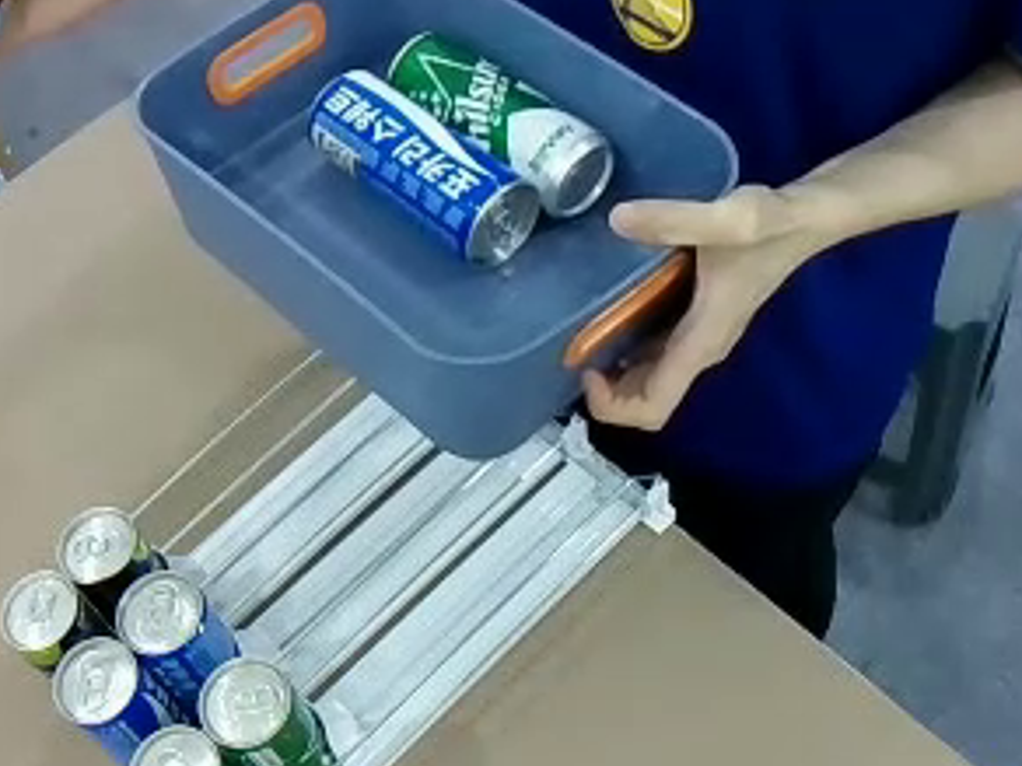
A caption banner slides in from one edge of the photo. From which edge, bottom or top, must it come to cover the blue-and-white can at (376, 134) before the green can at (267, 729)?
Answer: Top.
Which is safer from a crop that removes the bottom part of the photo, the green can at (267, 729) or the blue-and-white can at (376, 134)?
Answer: The blue-and-white can.
